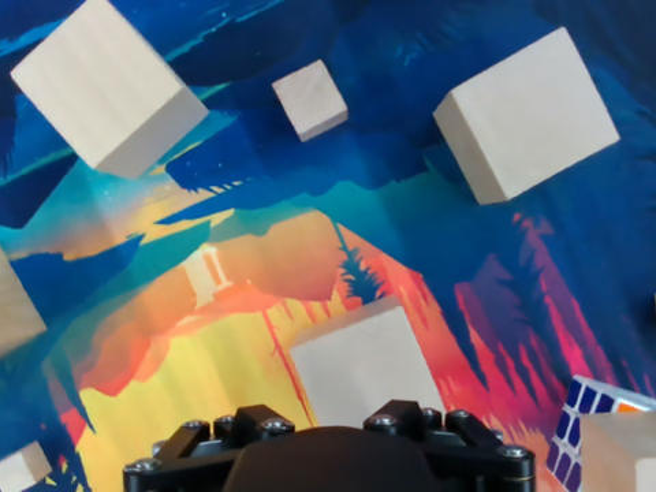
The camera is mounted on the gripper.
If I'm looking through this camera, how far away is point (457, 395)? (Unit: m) about 0.353 m
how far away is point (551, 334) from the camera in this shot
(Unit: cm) about 35.0 cm
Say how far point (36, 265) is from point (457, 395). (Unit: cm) about 25.4 cm
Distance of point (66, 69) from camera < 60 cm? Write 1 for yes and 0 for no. 1
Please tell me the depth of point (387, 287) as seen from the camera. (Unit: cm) about 35.3 cm
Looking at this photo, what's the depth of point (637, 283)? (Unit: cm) about 34.8 cm
